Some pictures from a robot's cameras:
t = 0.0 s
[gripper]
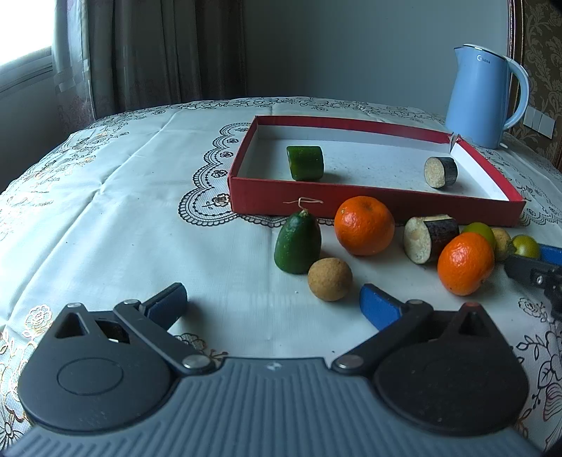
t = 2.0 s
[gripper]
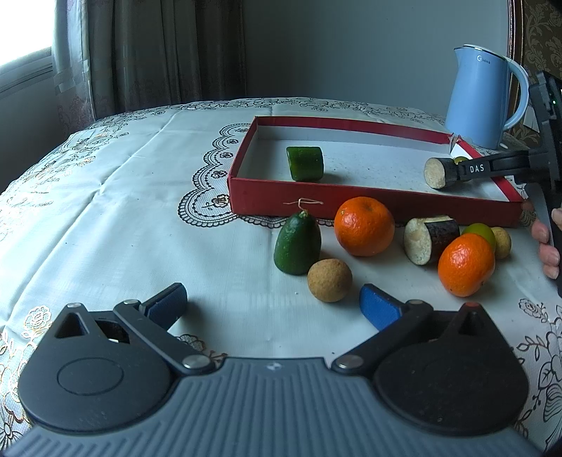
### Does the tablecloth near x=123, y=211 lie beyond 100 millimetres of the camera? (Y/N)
Y

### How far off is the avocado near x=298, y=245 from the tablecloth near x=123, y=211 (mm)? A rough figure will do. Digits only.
177

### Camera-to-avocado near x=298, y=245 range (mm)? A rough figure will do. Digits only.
158

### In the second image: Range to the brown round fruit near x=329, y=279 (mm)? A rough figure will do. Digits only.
142

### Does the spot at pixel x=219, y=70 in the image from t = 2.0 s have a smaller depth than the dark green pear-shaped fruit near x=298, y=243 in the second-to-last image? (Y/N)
N

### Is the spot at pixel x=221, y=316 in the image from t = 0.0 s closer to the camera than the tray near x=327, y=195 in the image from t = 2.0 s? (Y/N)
Y

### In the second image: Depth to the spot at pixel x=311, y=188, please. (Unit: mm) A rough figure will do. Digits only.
192

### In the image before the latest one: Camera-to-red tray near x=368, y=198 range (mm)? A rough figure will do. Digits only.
182

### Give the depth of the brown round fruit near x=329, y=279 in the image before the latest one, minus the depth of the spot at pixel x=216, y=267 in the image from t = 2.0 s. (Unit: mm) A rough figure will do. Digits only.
-31

